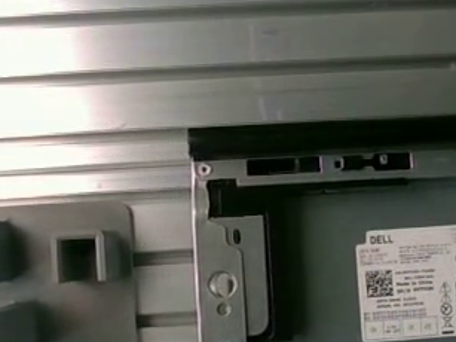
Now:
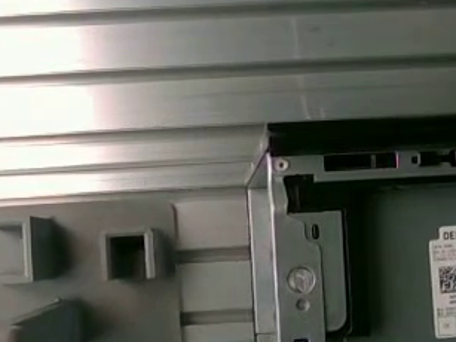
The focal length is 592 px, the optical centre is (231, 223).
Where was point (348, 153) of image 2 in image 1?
[271, 158]
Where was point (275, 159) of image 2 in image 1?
[198, 164]
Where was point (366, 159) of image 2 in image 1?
[289, 164]
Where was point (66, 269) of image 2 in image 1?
[23, 271]
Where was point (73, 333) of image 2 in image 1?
[29, 335]
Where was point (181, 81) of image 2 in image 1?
[138, 83]
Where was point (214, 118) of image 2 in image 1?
[171, 120]
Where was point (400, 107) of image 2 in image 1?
[357, 110]
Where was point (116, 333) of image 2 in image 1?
[73, 335]
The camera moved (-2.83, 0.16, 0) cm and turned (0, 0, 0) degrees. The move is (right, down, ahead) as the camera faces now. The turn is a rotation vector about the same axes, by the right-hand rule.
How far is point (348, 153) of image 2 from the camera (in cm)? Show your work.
Match in image 1: (271, 158)
Lens distortion: small
Corrected for the turn = (271, 158) rotated by (0, 0, 0) degrees = (271, 158)
Disparity in x = 271 - 348 = -77 px
Pixels from centre = 271 - 231 = 40 px
Depth = (focal length · move right - pixels from centre · move ahead) / disparity = (592 · (-2.83) - 40 · 0) / (-77) = (-1675.36 - 0) / (-77) = -1675.36 / (-77) = 21.8 cm
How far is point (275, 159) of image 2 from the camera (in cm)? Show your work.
Match in image 1: (198, 164)
Lens distortion: small
Corrected for the turn = (198, 164) rotated by (0, 0, 0) degrees = (198, 164)
Disparity in x = 198 - 275 = -77 px
Pixels from centre = 198 - 231 = -33 px
Depth = (focal length · move right - pixels from centre · move ahead) / disparity = (592 · (-2.83) - (-33) · 0) / (-77) = (-1675.36 - 0) / (-77) = -1675.36 / (-77) = 21.8 cm
